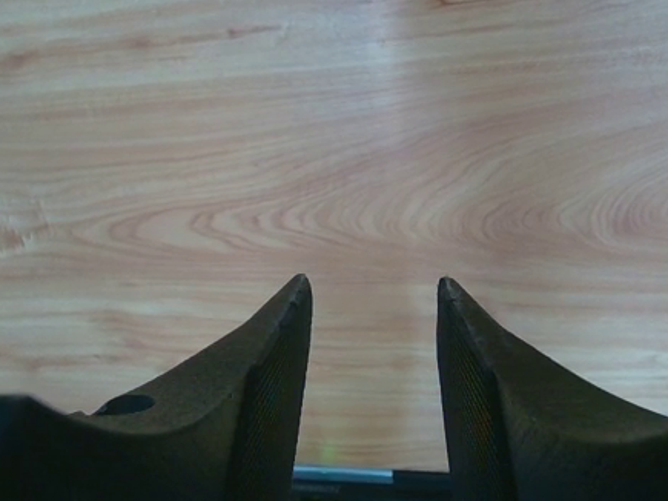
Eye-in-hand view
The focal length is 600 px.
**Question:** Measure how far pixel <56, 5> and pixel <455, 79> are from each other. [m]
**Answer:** roughly 0.152 metres

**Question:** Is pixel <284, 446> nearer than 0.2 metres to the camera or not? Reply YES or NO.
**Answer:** YES

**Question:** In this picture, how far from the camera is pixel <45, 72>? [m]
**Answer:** roughly 0.244 metres

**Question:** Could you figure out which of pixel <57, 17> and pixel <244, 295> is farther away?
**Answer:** pixel <244, 295>

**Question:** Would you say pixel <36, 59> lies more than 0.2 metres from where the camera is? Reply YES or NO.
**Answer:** YES

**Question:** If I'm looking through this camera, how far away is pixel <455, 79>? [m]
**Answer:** roughly 0.210 metres

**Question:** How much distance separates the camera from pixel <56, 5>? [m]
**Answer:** roughly 0.226 metres

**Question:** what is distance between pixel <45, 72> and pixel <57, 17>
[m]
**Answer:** roughly 0.025 metres

